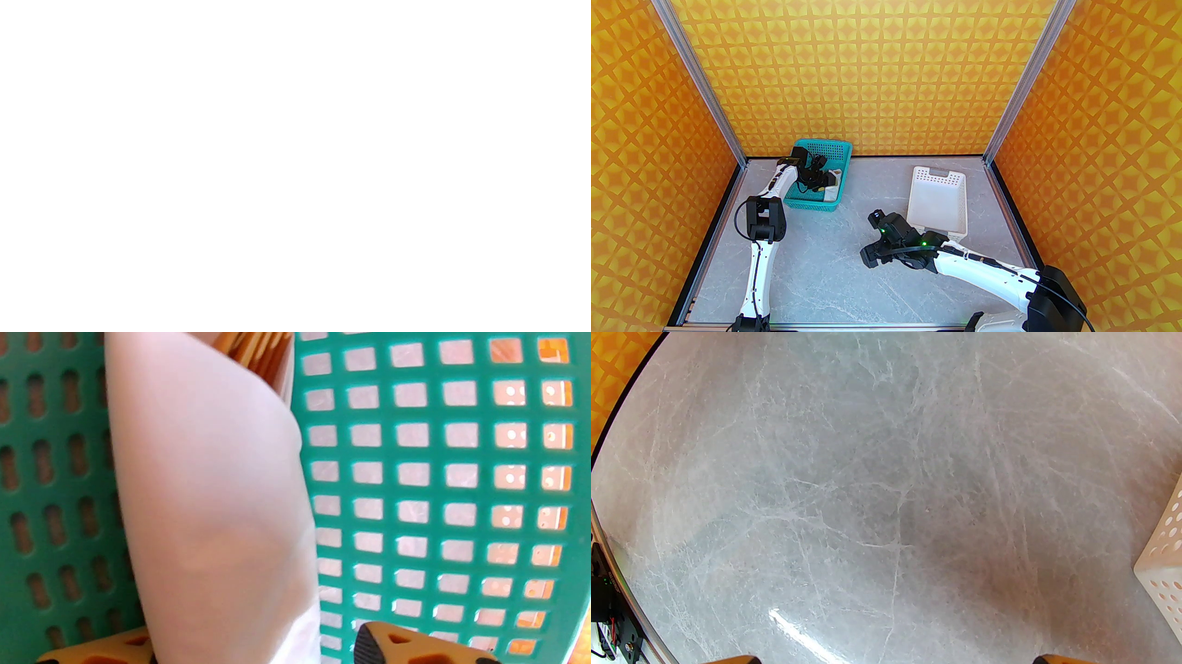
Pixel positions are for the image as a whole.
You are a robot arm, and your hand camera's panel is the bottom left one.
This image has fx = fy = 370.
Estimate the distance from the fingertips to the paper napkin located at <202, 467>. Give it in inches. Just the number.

2.0

